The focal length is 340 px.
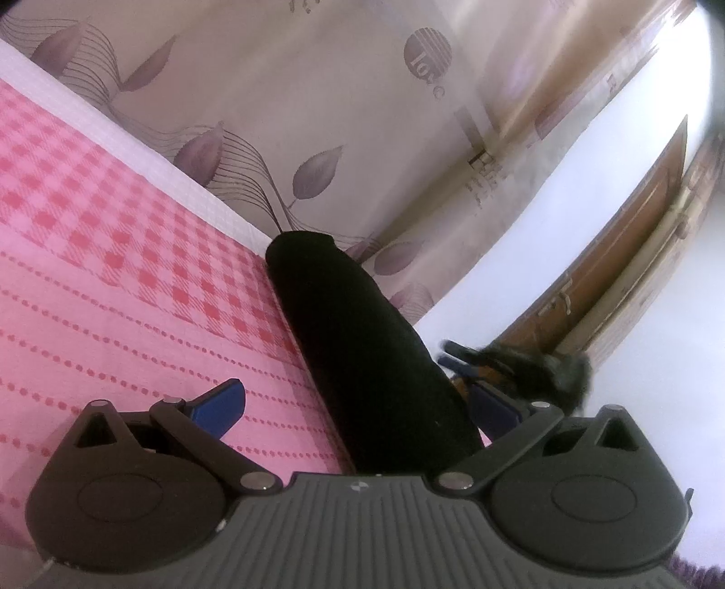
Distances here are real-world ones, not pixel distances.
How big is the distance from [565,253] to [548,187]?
30.7 centimetres

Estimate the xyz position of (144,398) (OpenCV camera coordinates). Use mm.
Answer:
(-87, 41, 111)

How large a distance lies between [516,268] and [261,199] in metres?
0.652

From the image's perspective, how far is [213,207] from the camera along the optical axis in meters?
0.341

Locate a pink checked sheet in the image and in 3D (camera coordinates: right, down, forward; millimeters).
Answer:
(113, 254), at (-136, -24, 148)

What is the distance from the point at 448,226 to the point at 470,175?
3.79 inches

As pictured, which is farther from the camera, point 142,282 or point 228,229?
point 228,229

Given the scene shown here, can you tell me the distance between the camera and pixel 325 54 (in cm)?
32.4

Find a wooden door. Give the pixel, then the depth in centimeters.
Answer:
[612, 258], 102.3 centimeters

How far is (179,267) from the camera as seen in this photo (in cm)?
20.3

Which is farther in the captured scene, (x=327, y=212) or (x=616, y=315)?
(x=616, y=315)

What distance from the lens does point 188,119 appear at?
12.06 inches

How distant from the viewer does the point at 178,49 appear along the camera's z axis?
0.790 feet

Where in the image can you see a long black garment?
[363,358]

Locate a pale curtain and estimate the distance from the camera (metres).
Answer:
[281, 113], 0.360 metres

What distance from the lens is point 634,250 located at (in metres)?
1.084

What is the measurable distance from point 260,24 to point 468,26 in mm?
298

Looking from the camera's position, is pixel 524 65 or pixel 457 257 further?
pixel 457 257

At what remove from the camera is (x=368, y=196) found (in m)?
0.492

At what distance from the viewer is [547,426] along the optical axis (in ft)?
0.237

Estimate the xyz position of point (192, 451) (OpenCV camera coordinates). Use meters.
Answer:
(-0.038, 0.035, 0.063)
